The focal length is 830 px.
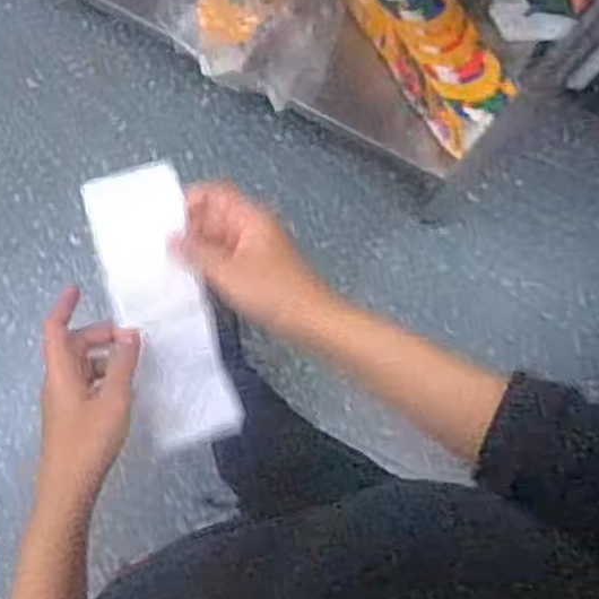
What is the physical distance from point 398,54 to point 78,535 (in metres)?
1.000

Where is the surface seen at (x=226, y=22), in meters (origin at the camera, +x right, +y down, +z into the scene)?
(-0.112, -0.419, 1.234)

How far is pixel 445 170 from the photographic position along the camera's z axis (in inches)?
54.32

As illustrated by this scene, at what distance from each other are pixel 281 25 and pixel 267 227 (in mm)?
788

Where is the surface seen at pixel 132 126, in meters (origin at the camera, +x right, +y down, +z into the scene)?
(-0.311, -0.324, 1.501)

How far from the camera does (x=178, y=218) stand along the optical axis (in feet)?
1.823

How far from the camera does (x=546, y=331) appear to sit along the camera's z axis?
59.54 inches

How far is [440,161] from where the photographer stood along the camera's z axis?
1384mm

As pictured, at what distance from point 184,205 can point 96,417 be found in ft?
0.520

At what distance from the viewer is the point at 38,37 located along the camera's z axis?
1493mm

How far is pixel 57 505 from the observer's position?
46.8 cm

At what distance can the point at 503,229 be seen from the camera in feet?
4.971

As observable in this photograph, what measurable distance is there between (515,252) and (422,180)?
20.8 cm

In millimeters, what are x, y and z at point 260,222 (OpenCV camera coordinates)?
(-27, -50, 538)

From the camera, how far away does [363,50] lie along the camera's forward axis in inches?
54.08

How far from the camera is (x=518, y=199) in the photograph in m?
1.512
